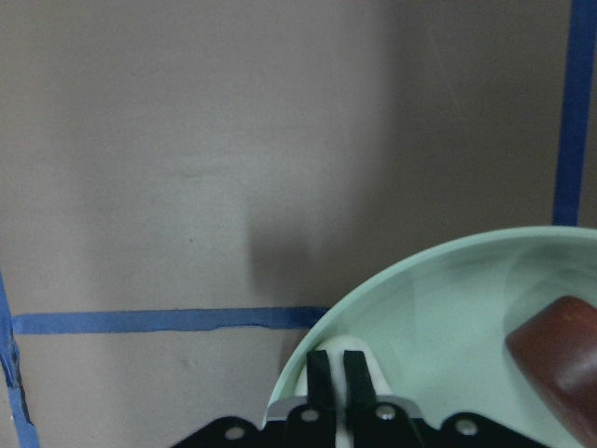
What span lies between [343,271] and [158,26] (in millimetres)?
116

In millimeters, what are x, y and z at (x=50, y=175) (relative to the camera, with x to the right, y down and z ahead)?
(-100, -20, 173)

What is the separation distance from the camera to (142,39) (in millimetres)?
159

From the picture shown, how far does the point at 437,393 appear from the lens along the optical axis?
17.9 centimetres

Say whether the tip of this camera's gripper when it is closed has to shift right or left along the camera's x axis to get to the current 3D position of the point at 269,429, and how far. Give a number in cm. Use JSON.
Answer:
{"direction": "left", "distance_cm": 2.1}

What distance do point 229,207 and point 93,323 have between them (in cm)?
8.0

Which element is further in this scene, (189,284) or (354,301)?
(189,284)

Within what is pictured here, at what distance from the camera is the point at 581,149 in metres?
0.162

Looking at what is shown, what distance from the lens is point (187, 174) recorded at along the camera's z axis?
0.170m

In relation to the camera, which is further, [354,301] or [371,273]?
[371,273]

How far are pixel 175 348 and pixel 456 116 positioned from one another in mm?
149

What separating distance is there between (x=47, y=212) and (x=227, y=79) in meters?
0.092

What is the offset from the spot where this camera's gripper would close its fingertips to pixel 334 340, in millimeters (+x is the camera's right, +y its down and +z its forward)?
(0, -14, 2)

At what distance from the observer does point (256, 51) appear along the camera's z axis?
15.8cm

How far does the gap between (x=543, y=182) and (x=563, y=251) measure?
2.7 centimetres

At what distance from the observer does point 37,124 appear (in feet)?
0.551

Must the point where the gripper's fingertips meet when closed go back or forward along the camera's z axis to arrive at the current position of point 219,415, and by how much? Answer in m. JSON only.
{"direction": "forward", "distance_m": 0.035}

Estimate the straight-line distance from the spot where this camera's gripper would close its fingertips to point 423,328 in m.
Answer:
0.041

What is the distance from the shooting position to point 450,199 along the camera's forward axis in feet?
0.552

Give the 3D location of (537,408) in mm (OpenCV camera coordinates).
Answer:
(98, 76, 179)

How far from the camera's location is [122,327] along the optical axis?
0.187 metres

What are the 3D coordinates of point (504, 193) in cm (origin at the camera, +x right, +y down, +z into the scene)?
(7.8, -1.2, 16.7)

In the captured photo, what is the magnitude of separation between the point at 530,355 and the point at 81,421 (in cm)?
19.4

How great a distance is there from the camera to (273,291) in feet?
0.592
